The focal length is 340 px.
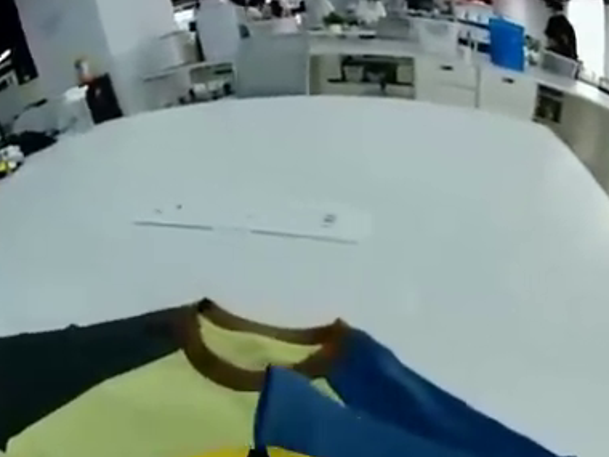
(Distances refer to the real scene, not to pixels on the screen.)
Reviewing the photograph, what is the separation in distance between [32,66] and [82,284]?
3.228 m

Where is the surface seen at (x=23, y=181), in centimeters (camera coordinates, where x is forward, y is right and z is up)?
(73.1, -79.1, 17.9)

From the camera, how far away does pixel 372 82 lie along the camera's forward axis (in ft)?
13.188

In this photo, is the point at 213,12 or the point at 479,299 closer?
the point at 479,299

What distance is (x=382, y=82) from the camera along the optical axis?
383.5 cm

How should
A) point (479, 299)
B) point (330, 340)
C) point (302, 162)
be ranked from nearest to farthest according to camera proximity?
point (330, 340)
point (479, 299)
point (302, 162)

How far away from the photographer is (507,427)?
177 millimetres

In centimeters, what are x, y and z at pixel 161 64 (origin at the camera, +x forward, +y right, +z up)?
(222.9, -101.7, 130.4)

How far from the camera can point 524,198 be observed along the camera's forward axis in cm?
42.5

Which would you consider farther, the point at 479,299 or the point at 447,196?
the point at 447,196

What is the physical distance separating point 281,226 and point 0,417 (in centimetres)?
36.6

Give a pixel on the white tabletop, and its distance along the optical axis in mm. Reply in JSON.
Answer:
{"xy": [441, 183], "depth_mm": 456}

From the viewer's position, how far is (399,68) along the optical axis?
376.1 cm

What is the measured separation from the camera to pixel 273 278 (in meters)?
0.320

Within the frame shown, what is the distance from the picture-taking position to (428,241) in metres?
0.352

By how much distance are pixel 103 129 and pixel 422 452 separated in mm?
1214

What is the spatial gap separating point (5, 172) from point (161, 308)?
1.071 meters

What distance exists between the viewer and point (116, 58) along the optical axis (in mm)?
2120
